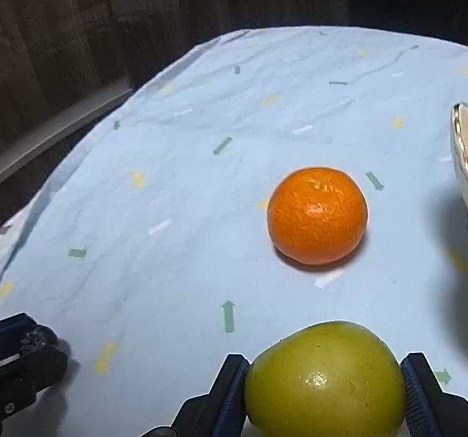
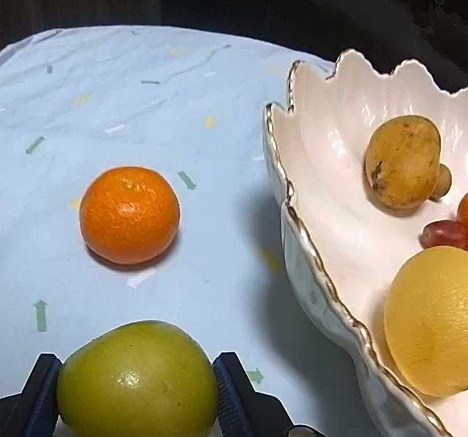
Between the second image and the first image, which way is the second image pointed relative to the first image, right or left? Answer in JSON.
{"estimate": "right"}
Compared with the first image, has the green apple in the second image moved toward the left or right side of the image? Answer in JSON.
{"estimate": "left"}
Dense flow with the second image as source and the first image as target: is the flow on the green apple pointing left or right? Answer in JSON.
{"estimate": "right"}
